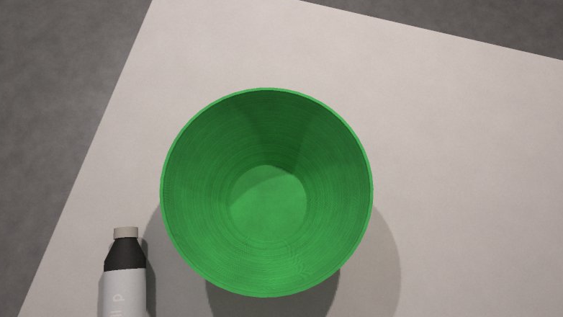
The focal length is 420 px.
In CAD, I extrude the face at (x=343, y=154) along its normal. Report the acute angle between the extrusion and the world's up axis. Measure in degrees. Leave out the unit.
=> 62
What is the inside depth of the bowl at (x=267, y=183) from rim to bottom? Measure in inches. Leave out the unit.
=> 4.3
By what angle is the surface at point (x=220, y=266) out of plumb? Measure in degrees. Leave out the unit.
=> 28
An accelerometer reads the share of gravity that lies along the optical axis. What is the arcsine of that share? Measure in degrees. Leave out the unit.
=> 73
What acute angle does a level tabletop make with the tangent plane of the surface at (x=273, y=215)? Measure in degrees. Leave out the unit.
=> 0
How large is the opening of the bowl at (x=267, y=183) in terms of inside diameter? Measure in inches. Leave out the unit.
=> 9.3
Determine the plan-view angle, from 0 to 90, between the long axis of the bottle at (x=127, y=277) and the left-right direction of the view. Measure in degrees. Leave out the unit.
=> 84
